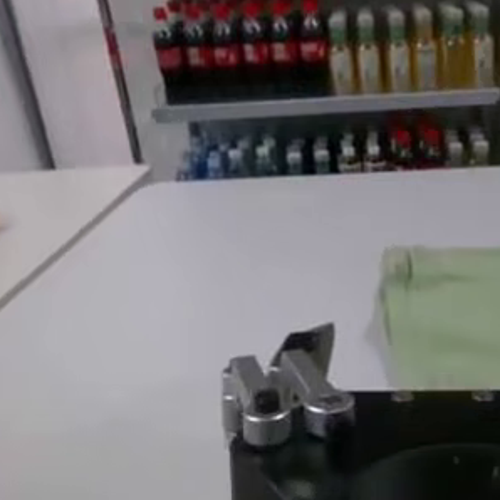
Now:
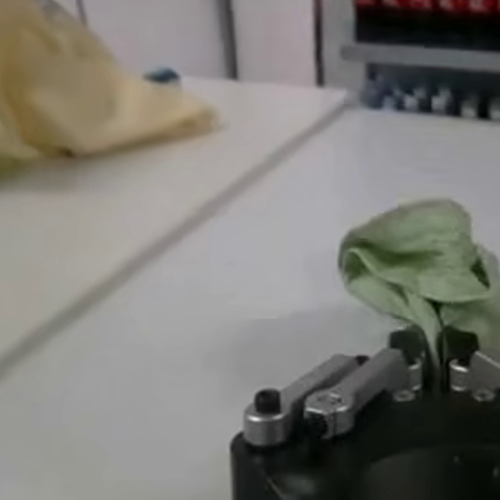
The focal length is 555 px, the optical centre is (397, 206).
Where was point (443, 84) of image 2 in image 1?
[267, 132]
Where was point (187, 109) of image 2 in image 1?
out of view
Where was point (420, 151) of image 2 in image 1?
[209, 217]
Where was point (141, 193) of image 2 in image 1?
out of view
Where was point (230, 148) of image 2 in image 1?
[10, 248]
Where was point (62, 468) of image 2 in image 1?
out of view
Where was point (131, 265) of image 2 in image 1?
out of view
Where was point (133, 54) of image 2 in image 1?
out of view
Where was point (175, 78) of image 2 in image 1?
out of view
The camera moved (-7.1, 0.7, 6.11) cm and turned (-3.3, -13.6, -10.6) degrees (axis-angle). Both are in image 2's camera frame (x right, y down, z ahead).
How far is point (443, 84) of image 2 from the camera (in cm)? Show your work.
In image 1: (267, 132)
Lens distortion: small
Corrected for the turn = (267, 132) rotated by (3.3, 13.6, 10.6) degrees = (418, 91)
Disparity in x = 418 − 443 = -25 px
Pixels from centre = 418 − 397 = 21 px
Depth = (focal length × move right − pixels from centre × move ahead) / disparity = (555 × (-7.1) − 21 × 6.11) / (-25) = (-3940.5 − 128.31) / (-25) = -4068.81 / (-25) = 162.8 cm
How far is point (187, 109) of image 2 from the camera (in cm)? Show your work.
In image 1: out of view, so can't triangulate
Estimated depth ≈ 54.7 cm
